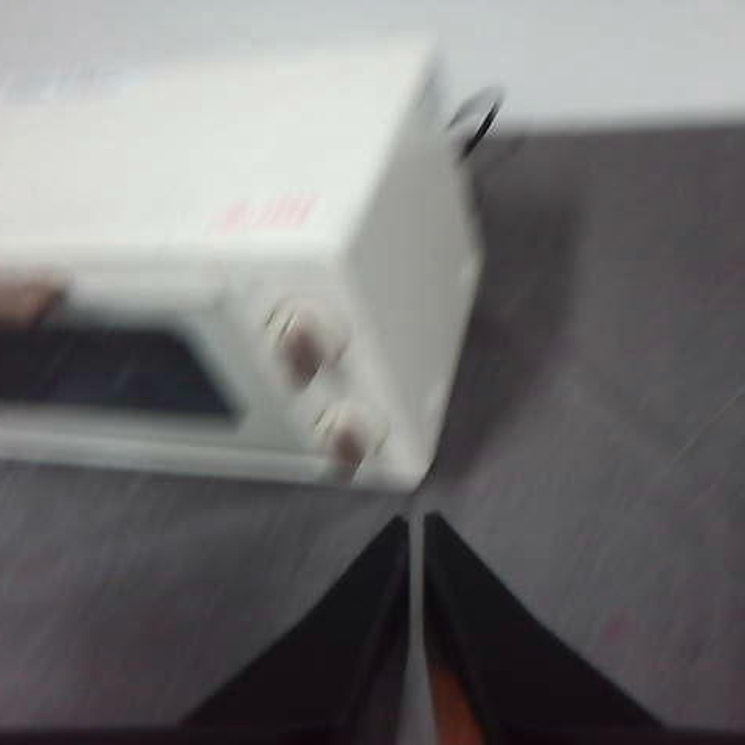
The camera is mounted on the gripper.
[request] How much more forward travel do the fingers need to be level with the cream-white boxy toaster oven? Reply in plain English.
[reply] The forward distance from the fingertips along the approach axis to the cream-white boxy toaster oven is 7.7 inches.
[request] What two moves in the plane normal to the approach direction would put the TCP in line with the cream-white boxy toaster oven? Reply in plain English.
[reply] The end effector points straight at the cream-white boxy toaster oven after shifting 3.7 inches left and 0.2 inches up.
